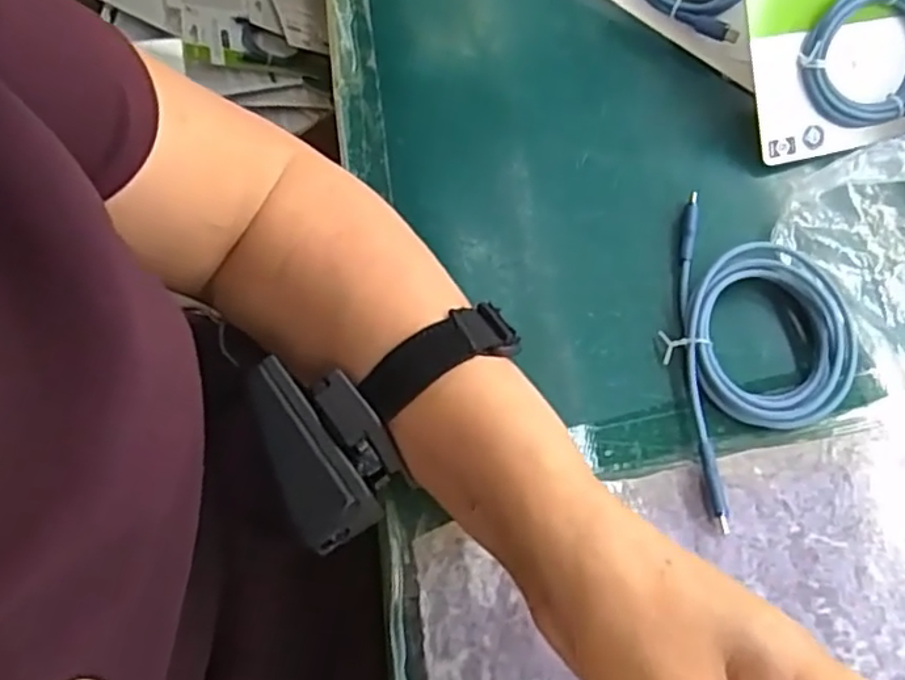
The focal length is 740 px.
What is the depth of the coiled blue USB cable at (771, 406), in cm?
35.5
